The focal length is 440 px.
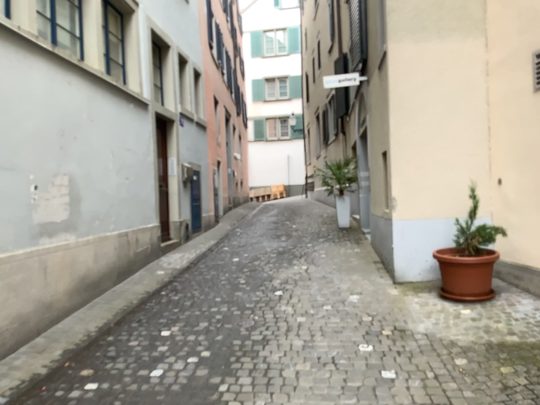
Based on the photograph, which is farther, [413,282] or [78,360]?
[413,282]

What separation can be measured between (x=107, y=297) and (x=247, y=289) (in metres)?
1.52

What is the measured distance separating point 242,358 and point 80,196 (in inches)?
97.3

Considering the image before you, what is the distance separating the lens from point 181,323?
3992 millimetres

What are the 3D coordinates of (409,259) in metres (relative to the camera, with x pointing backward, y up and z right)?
(-4.71, -0.61, 1.54)

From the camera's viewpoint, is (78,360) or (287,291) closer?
(78,360)

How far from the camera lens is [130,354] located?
11.0 ft

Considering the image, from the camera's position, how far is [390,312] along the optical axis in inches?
158

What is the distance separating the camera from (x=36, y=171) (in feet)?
12.5

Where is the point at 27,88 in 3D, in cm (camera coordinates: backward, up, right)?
(-377, 98, -204)

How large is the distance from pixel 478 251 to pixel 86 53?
447 centimetres

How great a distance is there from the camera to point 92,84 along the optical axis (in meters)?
4.80

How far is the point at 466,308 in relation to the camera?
13.0 feet

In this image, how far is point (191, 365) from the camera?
314 cm

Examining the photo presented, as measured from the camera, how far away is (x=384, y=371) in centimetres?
294

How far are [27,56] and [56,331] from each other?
7.83 ft

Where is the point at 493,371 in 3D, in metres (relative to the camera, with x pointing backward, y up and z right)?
(-2.88, -1.10, 1.49)

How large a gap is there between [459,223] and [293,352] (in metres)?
2.30

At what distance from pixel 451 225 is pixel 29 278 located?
4.12 metres

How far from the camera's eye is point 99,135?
4949mm
